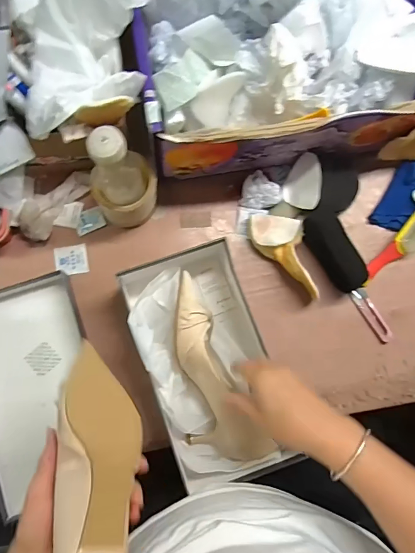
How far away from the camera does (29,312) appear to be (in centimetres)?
56.4

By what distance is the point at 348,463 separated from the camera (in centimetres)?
35.9

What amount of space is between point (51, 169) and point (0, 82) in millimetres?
155

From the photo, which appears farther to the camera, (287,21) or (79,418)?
(287,21)

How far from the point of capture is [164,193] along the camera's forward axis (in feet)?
2.041

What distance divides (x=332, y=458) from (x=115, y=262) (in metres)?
0.394

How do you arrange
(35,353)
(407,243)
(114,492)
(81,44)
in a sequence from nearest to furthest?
(114,492) → (81,44) → (35,353) → (407,243)

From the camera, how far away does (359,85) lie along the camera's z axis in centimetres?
58.3

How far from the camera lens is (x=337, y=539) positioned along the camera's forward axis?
1.259ft

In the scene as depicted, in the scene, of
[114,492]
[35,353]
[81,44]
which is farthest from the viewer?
[35,353]

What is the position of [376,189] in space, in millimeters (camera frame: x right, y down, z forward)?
(263, -136, 642)

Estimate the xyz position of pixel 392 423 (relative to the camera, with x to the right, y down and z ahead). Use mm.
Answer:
(479, 385, 1059)

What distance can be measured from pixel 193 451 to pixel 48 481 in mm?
220

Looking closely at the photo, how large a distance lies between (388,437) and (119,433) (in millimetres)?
929

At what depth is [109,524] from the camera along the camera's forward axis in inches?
13.69

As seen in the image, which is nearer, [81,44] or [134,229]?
[81,44]

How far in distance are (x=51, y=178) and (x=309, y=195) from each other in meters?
0.393

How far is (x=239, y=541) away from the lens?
13.27 inches

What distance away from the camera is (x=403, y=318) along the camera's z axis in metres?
0.623

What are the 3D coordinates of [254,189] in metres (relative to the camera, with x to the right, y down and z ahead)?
(0.069, -0.131, 0.605)

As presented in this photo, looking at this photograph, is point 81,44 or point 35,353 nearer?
point 81,44

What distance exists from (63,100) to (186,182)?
0.225m

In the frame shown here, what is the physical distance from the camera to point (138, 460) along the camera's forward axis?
378mm
